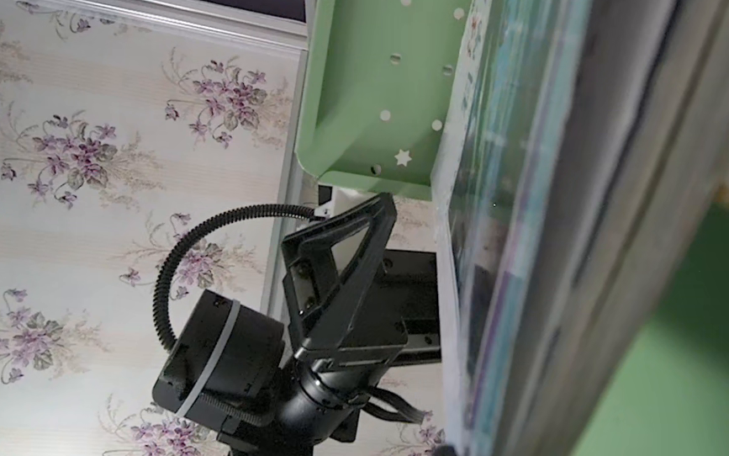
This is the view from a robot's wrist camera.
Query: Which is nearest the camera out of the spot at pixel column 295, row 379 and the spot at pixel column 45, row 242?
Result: the spot at pixel column 295, row 379
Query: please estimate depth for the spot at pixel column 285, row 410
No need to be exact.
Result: roughly 17 inches
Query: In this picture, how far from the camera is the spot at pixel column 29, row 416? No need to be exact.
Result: roughly 34 inches
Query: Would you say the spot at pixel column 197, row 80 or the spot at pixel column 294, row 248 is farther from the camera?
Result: the spot at pixel column 197, row 80
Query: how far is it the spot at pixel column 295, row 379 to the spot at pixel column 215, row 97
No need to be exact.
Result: roughly 21 inches
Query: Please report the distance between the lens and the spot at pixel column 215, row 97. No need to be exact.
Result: roughly 34 inches
